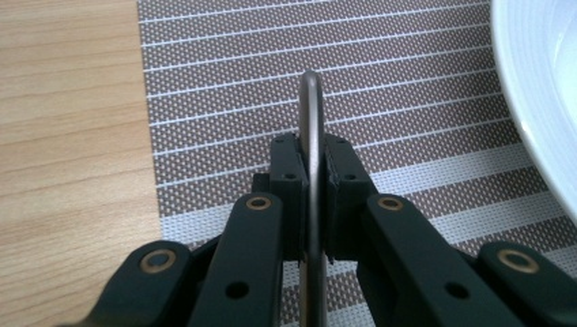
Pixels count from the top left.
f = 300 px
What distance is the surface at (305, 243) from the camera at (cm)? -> Approximately 9cm.
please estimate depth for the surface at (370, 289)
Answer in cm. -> Somewhere near 7cm.
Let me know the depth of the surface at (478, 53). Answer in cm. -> Somewhere near 14cm.
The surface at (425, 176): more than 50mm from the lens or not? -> yes
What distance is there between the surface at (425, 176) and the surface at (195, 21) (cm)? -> approx 12cm
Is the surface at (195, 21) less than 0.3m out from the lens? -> yes
